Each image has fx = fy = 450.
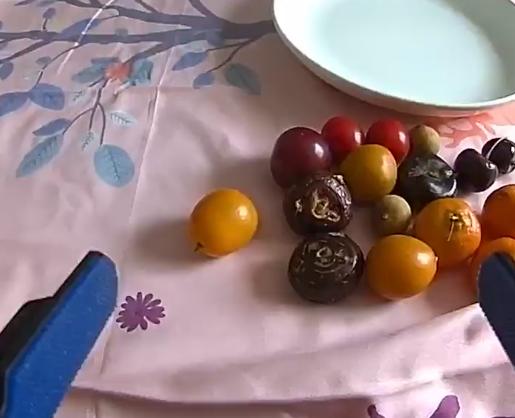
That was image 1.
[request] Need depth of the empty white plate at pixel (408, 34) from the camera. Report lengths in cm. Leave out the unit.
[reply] 37.6
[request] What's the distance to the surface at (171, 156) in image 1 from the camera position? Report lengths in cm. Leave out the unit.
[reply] 30.6
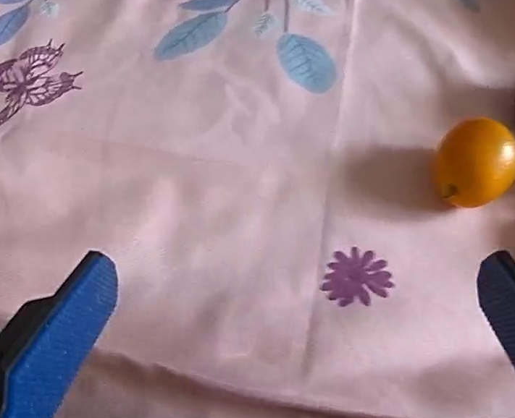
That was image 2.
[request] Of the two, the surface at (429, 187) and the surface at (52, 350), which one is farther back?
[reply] surface at (429, 187)
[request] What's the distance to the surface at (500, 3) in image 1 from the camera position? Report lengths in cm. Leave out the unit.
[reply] 37.2
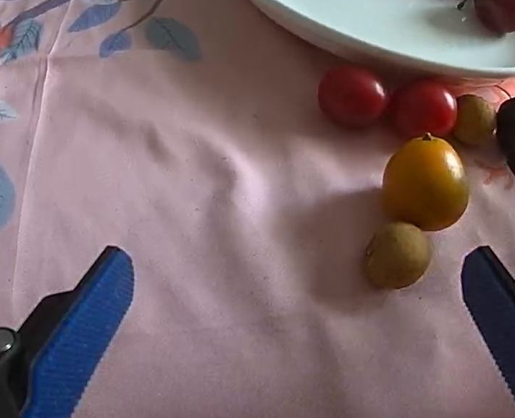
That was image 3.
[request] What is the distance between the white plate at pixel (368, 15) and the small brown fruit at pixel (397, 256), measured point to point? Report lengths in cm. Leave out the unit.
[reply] 16.2
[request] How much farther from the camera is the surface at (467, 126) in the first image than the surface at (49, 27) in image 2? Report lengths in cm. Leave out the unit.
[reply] 8.3
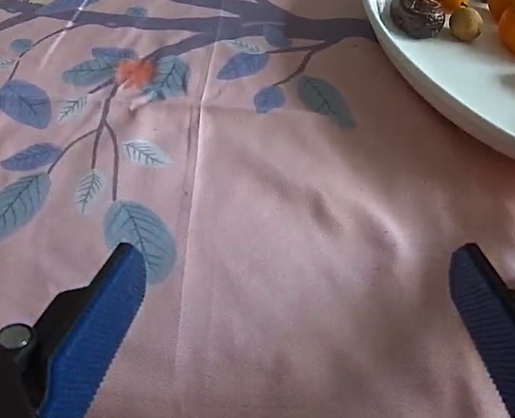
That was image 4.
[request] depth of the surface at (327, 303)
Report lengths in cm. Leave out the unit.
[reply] 17.8
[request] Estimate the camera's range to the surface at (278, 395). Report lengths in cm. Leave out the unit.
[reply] 15.5
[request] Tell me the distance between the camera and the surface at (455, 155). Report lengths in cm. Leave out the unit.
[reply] 22.7
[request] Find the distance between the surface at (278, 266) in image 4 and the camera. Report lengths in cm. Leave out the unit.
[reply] 18.5
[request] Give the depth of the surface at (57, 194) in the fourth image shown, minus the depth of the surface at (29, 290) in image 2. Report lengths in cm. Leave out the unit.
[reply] 3.2
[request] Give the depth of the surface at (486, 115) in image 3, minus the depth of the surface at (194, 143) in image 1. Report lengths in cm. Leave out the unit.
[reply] -12.3
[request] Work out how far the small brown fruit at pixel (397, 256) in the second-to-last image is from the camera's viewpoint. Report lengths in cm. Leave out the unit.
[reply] 15.0
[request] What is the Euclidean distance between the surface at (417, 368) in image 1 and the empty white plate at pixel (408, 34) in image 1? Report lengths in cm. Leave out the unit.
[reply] 31.0
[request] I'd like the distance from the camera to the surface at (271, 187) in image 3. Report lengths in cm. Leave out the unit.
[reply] 18.3
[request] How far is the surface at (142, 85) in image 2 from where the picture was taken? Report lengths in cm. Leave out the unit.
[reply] 21.0
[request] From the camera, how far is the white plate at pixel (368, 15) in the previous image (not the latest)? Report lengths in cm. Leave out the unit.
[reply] 24.2
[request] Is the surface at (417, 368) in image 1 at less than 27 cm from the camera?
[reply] Yes.
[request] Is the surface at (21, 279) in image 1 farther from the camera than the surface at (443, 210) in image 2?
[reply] Yes.
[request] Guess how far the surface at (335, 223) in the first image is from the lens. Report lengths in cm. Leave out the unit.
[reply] 25.4
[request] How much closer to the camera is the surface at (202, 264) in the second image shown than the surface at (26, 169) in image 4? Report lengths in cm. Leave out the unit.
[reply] 3.0
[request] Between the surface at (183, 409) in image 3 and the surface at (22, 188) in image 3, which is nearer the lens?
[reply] surface at (183, 409) in image 3
